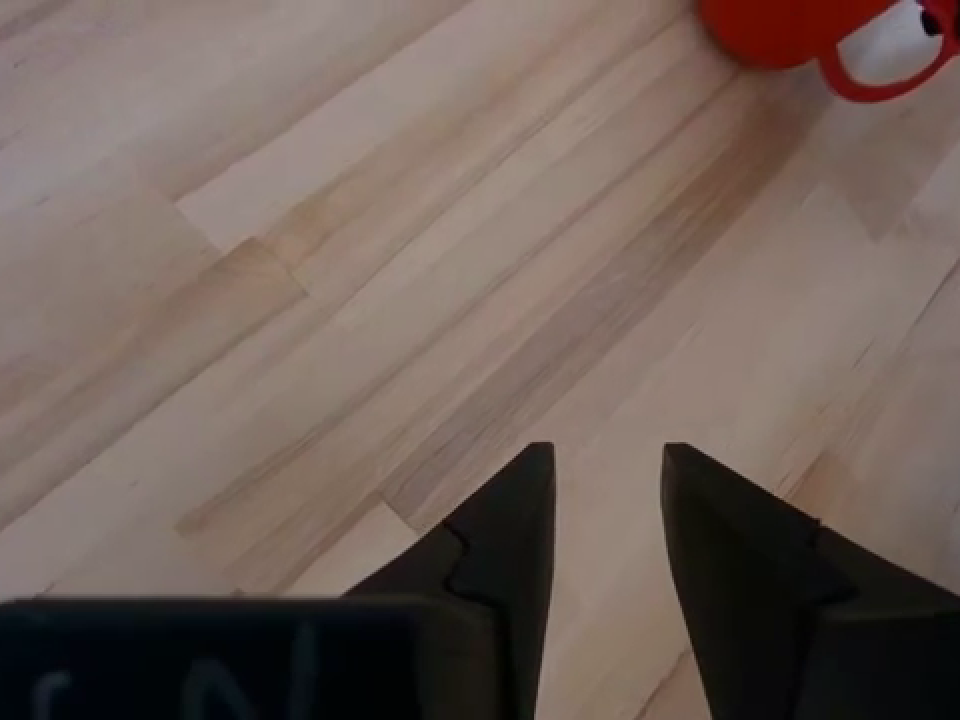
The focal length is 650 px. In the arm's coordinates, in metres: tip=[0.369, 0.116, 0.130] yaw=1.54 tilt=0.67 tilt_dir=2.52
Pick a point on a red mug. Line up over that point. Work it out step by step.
Red mug: pixel (779, 33)
Spot straight below the gripper: (426, 488)
Error right in the image: about 0.147 m
Error up in the image: about 0.207 m
Image right, in the arm's axes = (cos(yaw), sin(yaw)) = (cos(1.54), sin(1.54)) = (0.031, 1.000)
Image up, in the arm's axes = (-sin(yaw), cos(yaw)) = (-1.000, 0.031)
Move = error right * image right + error up * image up = 0.147 * (0.031, 1.000) + 0.207 * (-1.000, 0.031) = (-0.202, 0.153) m
New position = tip + move = (0.369, 0.116) + (-0.202, 0.153) = (0.167, 0.269) m
Length of the move = sqrt((-0.202)^2 + 0.153^2) = 0.253 m
Already lined up (within 0.02 m)? 0.253 >= 0.02, so no
